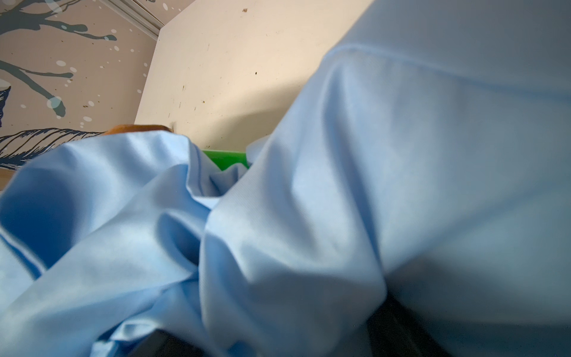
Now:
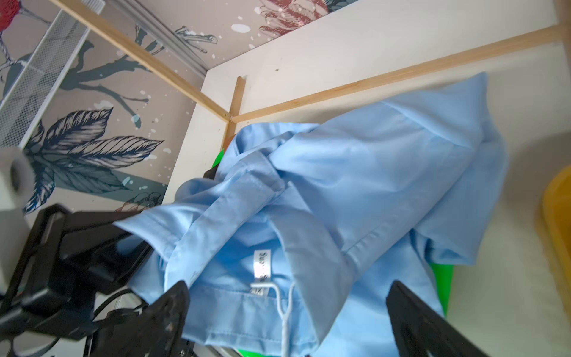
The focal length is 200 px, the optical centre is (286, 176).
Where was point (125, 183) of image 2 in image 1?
hidden
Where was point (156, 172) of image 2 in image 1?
hidden
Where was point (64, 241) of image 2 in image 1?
out of view
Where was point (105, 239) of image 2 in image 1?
moved
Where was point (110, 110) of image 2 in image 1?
[5, 91]
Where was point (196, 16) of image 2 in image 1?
out of view
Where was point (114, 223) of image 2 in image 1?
out of view
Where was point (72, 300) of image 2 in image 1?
moved
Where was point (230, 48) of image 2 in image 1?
out of view
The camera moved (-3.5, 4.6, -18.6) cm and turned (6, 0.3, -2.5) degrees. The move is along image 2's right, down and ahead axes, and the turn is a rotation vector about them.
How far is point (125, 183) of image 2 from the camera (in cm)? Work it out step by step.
Same point in image 1: hidden, so can't triangulate
Depth by eye ≈ 64.9 cm
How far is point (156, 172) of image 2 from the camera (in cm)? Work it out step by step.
Same point in image 1: hidden, so can't triangulate
Depth by eye ≈ 71.9 cm
